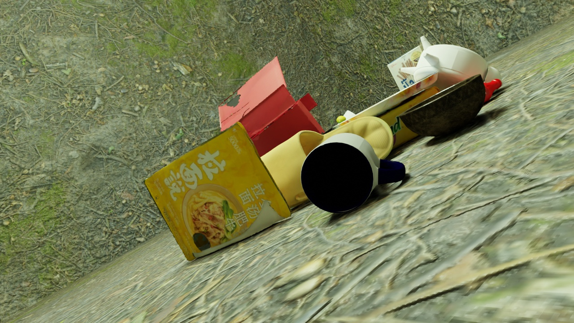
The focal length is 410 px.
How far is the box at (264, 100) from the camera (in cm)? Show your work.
Endpoints: (221, 130), (283, 77)
Physical size ~ 19.8 cm
Size in pixels = sqrt((283 - 221)**2 + (130 - 77)**2) = 82 px
Depth = focal length * physical size / size in pixels = 410 * 19.8 / 82 = 99.0 cm
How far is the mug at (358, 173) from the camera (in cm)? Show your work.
Endpoints: (322, 209), (399, 162)
Physical size ~ 10.6 cm
Size in pixels = sqrt((399 - 322)**2 + (209 - 162)**2) = 90 px
Depth = focal length * physical size / size in pixels = 410 * 10.6 / 90 = 48.3 cm
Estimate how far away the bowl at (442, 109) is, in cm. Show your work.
Endpoints: (407, 128), (485, 86)
Physical size ~ 12.5 cm
Size in pixels = sqrt((485 - 407)**2 + (128 - 86)**2) = 89 px
Depth = focal length * physical size / size in pixels = 410 * 12.5 / 89 = 57.6 cm
